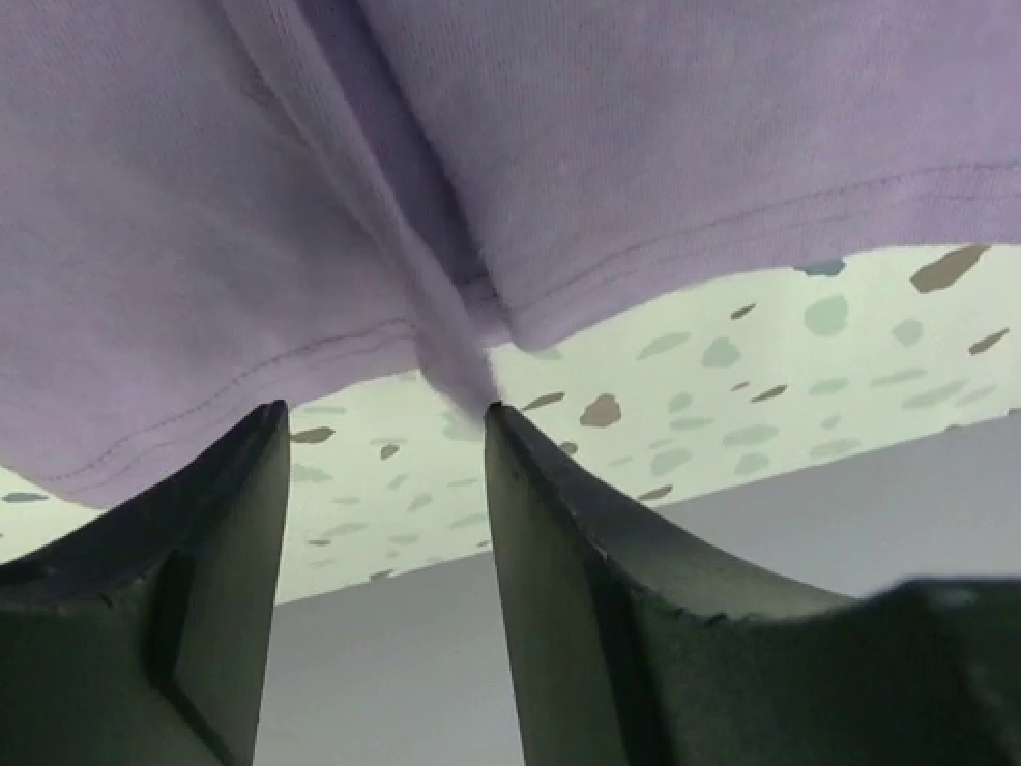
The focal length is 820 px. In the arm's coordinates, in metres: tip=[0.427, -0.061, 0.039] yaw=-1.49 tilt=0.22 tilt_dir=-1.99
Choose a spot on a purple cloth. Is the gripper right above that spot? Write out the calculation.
Purple cloth: at (137, 123)
Spot straight below the gripper: (364, 318)
Offset right in the picture: about -0.030 m
Offset up in the picture: about 0.052 m
Picture right, in the arm's axes = (cos(yaw), sin(yaw)) = (cos(-1.49), sin(-1.49)) = (0.081, -0.997)
Picture up, in the arm's axes = (-sin(yaw), cos(yaw)) = (0.997, 0.081)
Move = offset right * picture right + offset up * picture up = -0.030 * (0.081, -0.997) + 0.052 * (0.997, 0.081) = (0.049, 0.034) m
New position = tip + move = (0.427, -0.061) + (0.049, 0.034) = (0.476, -0.027) m
Distance to move = sqrt(0.049^2 + 0.034^2) = 0.060 m
Lined up (within 0.02 m)? 0.060 >= 0.02, so no
